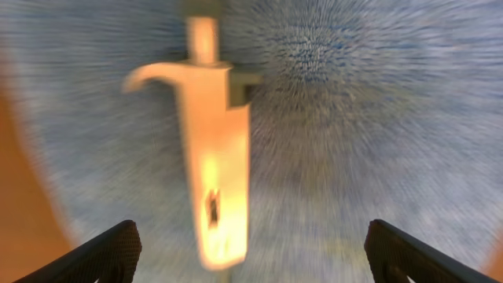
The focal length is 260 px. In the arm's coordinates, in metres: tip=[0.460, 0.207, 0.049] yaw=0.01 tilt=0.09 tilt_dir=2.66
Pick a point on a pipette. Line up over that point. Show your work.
Pipette: at (214, 157)
Spot straight below the gripper: (260, 168)
Error right in the picture ≈ -0.021 m
Error up in the picture ≈ 0.014 m
Picture right, in the arm's axes = (cos(yaw), sin(yaw)) = (cos(0.01), sin(0.01)) = (1.000, 0.010)
Picture up, in the arm's axes = (-sin(yaw), cos(yaw)) = (-0.010, 1.000)
Move = error right × picture right + error up × picture up = -0.021 × (1.000, 0.010) + 0.014 × (-0.010, 1.000) = (-0.021, 0.014) m
Goal = tip + move = (0.460, 0.207) + (-0.021, 0.014) = (0.439, 0.221) m
Distance to move = √((-0.021)² + 0.014²) = 0.025 m
Lined up already (within 0.02 m)? 0.025 ≥ 0.02, so no
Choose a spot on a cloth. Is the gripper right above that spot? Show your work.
Cloth: at (377, 118)
Spot straight below the gripper: (260, 168)
Error right in the picture ≈ 0.057 m
Error up in the picture ≈ 0.031 m
Picture right, in the arm's axes = (cos(yaw), sin(yaw)) = (cos(0.01), sin(0.01)) = (1.000, 0.010)
Picture up, in the arm's axes = (-sin(yaw), cos(yaw)) = (-0.010, 1.000)
Move = error right × picture right + error up × picture up = 0.057 × (1.000, 0.010) + 0.031 × (-0.010, 1.000) = (0.057, 0.032) m
Goal = tip + move = (0.460, 0.207) + (0.057, 0.032) = (0.517, 0.239) m
Distance to move = √(0.057² + 0.032²) = 0.065 m
Lined up (within 0.02 m)? 0.065 ≥ 0.02, so no
